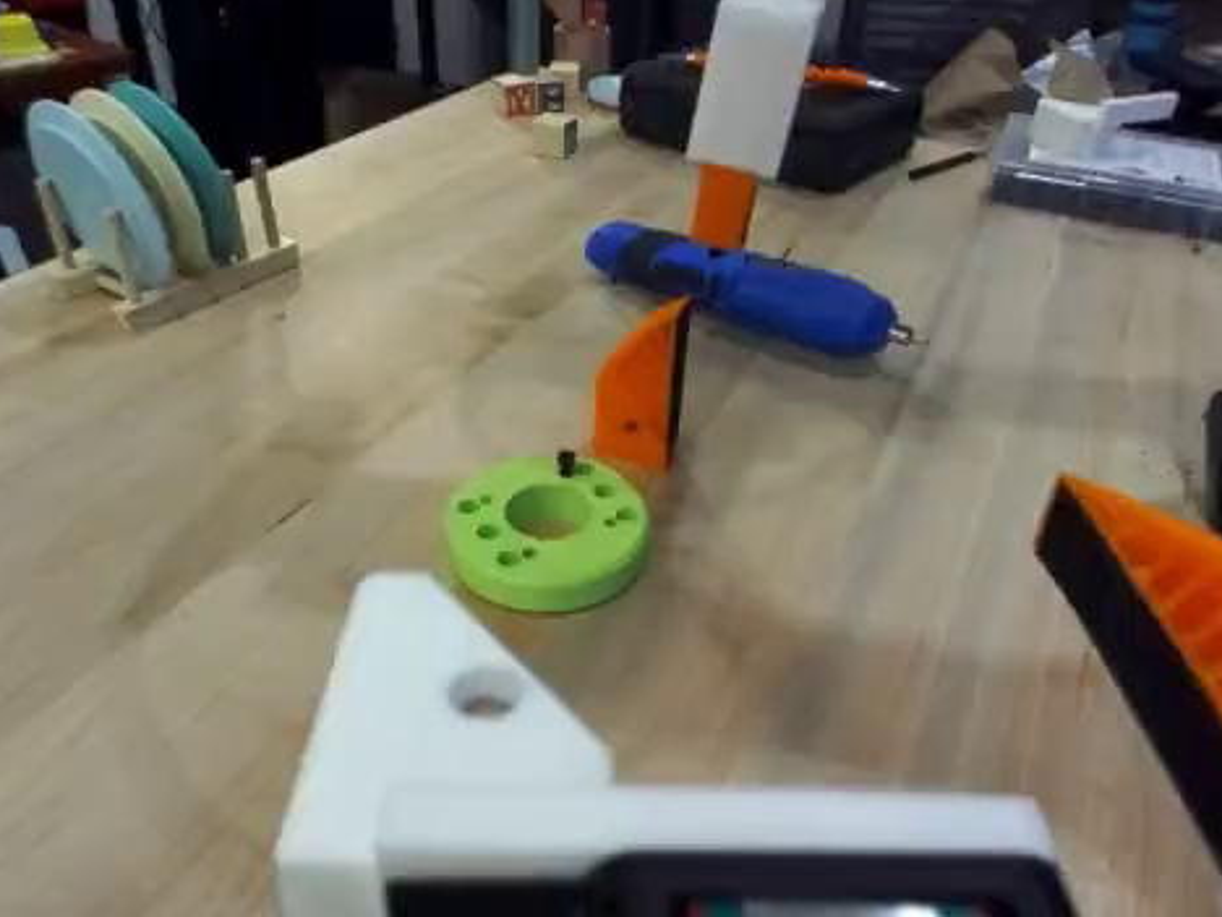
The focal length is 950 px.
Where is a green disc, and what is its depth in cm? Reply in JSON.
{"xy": [544, 529], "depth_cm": 42.9}
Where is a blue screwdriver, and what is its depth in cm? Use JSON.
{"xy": [805, 304], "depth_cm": 55.5}
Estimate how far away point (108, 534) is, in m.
0.42
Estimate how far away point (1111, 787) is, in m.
0.34
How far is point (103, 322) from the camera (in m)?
0.57
